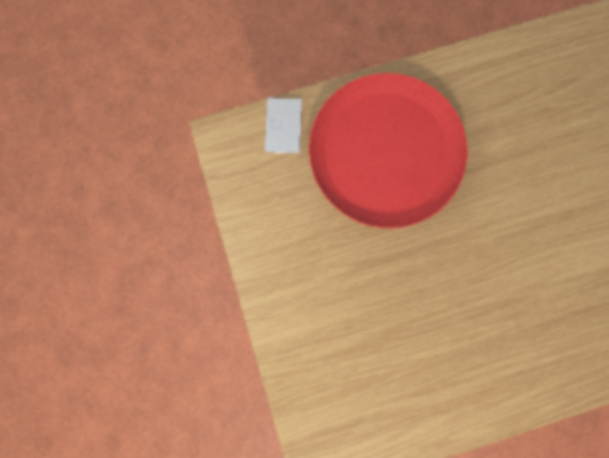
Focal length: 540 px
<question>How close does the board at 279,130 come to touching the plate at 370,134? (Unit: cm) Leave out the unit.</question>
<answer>2</answer>
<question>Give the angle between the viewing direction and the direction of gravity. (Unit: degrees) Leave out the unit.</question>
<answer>6</answer>
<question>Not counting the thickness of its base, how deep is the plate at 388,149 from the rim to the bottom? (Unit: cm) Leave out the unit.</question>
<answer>2</answer>
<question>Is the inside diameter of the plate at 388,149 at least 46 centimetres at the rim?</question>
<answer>Nope.</answer>
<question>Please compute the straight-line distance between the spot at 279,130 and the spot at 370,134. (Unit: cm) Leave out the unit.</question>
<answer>15</answer>
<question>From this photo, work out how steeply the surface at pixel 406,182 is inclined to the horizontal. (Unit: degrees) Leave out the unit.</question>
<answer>0</answer>
